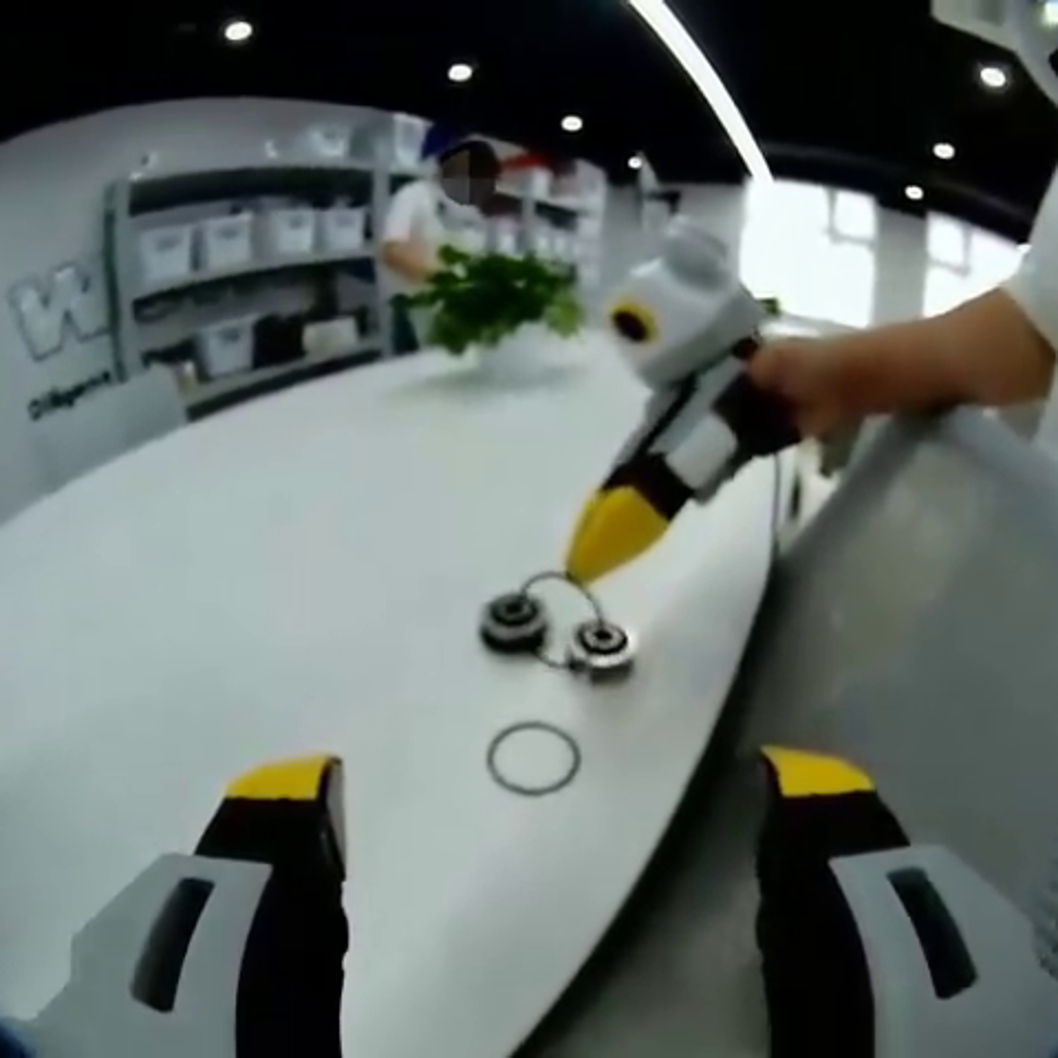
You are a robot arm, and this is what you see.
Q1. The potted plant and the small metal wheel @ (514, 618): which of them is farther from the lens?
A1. the potted plant

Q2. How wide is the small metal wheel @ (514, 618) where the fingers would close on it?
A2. 3.9 cm

